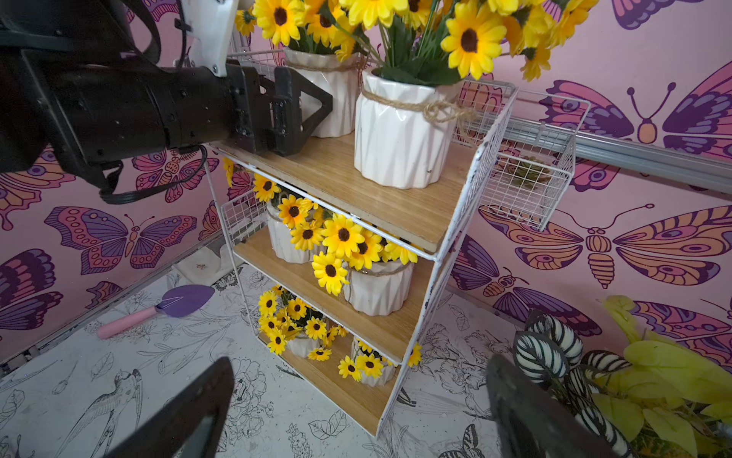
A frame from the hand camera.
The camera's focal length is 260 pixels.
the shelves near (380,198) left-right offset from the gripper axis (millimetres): right: 15
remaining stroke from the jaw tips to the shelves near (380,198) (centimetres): 14.3
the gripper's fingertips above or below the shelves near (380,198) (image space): below
